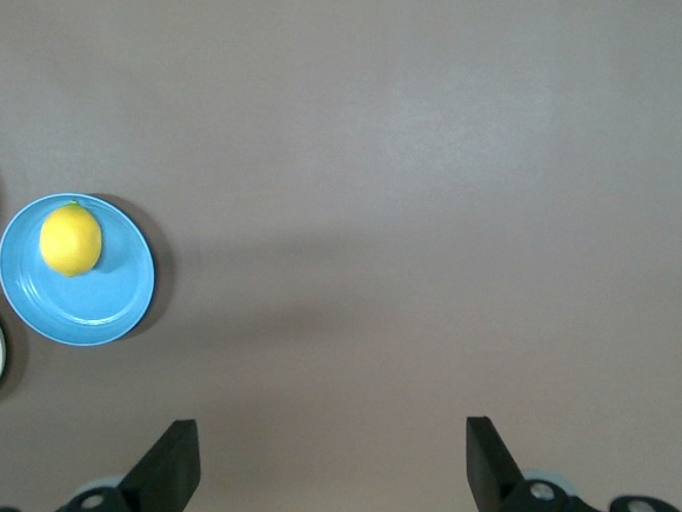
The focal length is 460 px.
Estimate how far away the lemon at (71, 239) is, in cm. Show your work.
Actual span: about 7.5 cm
Opposite edges: (47, 264), (94, 217)
Apparent span = sqrt((94 - 47)^2 + (264 - 217)^2) = 66 px
Distance from the camera = focal length * actual span / apparent span = 460 * 7.5 / 66 = 52.3 cm
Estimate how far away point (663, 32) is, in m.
0.541
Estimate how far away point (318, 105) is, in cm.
56.0
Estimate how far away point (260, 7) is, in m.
0.542
